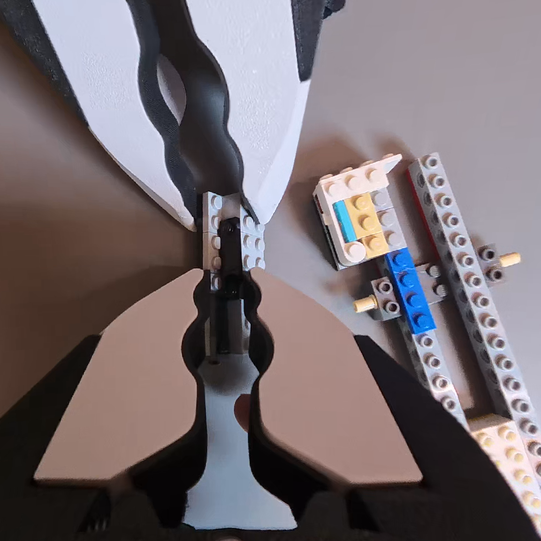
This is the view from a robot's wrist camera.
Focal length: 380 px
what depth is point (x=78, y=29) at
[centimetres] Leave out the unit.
10.7
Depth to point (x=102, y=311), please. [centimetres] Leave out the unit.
15.7
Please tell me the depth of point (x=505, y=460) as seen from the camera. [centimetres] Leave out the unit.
14.4
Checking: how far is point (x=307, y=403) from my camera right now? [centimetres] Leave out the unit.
7.7
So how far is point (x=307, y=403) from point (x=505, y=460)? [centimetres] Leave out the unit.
11.1
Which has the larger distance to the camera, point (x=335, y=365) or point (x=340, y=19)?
point (x=340, y=19)
